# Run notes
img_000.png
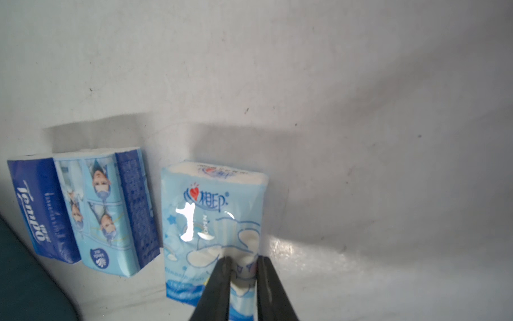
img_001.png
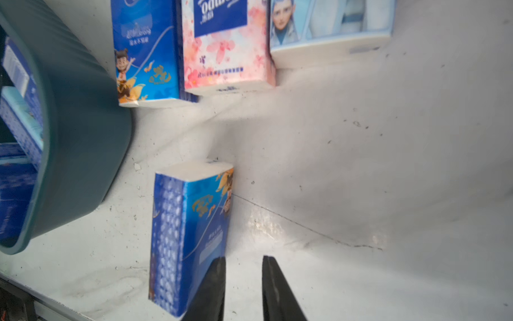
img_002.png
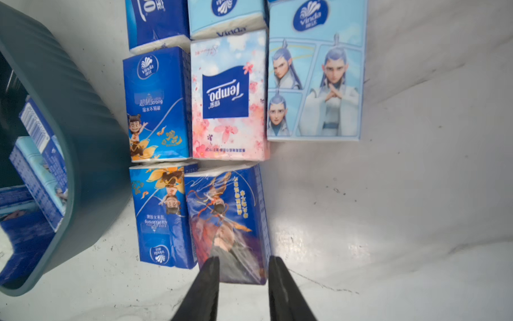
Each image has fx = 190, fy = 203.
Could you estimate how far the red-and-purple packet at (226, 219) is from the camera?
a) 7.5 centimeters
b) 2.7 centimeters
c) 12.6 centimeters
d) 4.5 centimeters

c

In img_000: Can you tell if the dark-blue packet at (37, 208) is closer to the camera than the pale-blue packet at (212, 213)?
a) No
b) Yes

a

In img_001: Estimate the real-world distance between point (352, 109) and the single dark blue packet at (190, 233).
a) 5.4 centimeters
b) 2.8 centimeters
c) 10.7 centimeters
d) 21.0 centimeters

c

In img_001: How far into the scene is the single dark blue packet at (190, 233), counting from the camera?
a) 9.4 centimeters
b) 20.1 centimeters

a

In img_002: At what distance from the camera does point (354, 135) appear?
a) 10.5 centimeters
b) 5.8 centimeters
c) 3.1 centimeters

a

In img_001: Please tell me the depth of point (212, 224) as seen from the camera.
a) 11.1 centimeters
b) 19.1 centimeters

a

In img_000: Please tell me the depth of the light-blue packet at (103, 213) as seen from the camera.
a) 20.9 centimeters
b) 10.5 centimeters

b

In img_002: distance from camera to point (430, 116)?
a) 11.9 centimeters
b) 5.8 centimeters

a

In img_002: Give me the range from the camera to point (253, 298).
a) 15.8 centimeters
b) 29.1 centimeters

a

